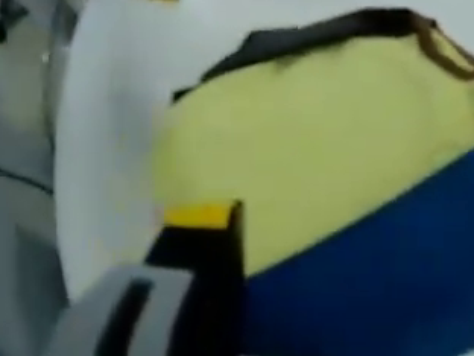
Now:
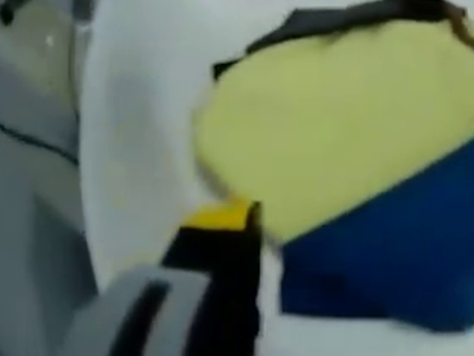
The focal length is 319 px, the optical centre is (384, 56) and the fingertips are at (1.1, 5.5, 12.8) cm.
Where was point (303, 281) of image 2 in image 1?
[262, 323]
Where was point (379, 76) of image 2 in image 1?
[336, 101]
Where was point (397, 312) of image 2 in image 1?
out of view
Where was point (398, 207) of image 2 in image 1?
[363, 242]
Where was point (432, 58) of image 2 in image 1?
[397, 77]
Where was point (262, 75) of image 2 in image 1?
[220, 102]
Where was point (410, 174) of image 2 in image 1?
[376, 205]
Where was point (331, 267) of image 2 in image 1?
[291, 307]
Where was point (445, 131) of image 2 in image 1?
[412, 157]
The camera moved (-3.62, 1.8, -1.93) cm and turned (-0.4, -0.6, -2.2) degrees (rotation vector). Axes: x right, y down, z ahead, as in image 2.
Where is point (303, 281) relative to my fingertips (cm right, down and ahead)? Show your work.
Same point in image 1: (262, 323)
Lens distortion: too large to triangulate
Depth by eye ≈ 16.5 cm
Right of the camera ≈ -5.2 cm
Down from the camera ≈ 14.6 cm
Offset = (right, down, depth) − fingertips = (-5.2, 14.6, 16.5) − (1.1, 5.5, 12.8) = (-6.3, 9.1, 3.7) cm
Between the fingers? no
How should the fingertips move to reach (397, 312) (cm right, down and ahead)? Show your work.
Same point in image 1: out of view, so can't triangulate
Depth by eye ≈ 14.4 cm
Right of the camera ≈ 0.8 cm
Down from the camera ≈ 15.1 cm
Offset = (right, down, depth) − fingertips = (0.8, 15.1, 14.4) − (1.1, 5.5, 12.8) = (-0.3, 9.6, 1.6) cm
Between the fingers? no
